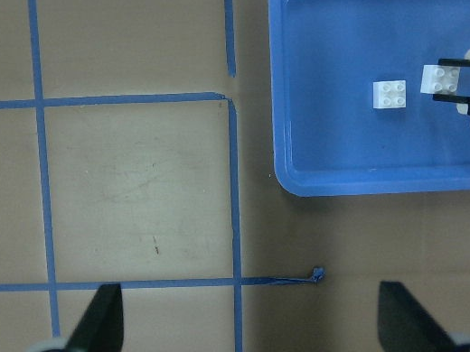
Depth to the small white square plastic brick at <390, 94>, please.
49.5 centimeters
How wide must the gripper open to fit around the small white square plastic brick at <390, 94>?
3.6 centimeters
